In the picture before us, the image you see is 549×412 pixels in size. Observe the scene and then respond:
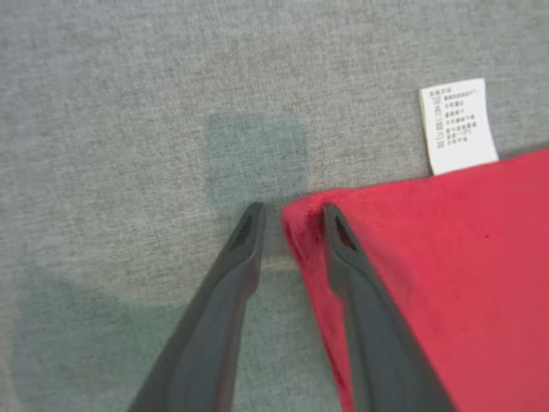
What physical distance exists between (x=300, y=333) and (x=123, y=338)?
6.3 cm

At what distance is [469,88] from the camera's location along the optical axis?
101mm

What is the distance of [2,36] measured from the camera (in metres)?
0.08

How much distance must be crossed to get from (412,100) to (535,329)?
0.12m

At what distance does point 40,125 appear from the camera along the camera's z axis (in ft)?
0.29

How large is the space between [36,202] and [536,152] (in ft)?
0.61

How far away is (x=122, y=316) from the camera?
0.10 m

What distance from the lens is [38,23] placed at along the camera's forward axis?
0.274 feet

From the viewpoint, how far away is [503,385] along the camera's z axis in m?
0.12

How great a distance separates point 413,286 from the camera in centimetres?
10.8

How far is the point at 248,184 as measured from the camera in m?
0.10

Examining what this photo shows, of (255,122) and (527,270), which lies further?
(527,270)

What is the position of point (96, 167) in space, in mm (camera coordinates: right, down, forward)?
(-57, -13, 90)

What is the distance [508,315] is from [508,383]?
3.5 cm

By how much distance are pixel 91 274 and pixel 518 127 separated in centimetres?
17.0

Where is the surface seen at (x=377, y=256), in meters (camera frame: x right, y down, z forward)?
(0.039, 0.019, 0.104)

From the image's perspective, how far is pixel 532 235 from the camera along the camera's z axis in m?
0.11

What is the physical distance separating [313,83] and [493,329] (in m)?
0.13

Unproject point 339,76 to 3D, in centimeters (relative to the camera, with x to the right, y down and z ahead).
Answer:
(2.3, -4.6, 9.5)

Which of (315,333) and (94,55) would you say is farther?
(315,333)
